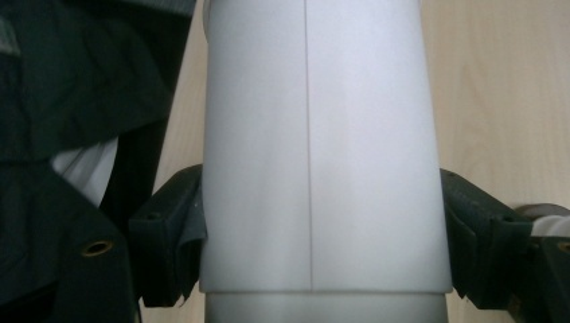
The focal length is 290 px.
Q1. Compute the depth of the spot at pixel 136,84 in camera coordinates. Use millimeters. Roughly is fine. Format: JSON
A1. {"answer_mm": 287}

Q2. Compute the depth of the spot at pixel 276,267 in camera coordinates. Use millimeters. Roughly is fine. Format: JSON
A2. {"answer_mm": 64}

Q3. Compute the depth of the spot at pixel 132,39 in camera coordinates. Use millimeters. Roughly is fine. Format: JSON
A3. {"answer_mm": 302}

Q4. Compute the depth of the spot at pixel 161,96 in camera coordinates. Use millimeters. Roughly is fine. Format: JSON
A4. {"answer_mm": 293}

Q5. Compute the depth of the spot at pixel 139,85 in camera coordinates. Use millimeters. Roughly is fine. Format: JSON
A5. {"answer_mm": 288}

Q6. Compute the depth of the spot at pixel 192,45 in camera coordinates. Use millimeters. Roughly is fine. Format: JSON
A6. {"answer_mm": 213}

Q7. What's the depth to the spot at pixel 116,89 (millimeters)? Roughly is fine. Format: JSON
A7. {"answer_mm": 279}

